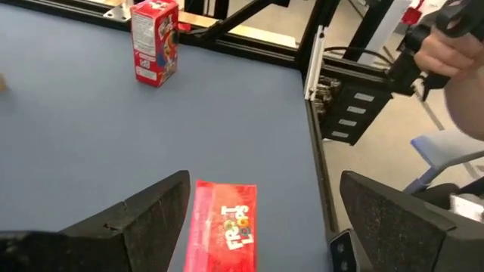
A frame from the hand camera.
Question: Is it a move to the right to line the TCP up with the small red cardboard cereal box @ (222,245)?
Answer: No.

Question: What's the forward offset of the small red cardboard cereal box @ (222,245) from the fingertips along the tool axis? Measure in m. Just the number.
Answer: 0.016

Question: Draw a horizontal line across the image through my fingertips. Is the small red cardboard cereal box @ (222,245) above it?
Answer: No.

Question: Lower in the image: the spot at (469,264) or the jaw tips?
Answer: The spot at (469,264).

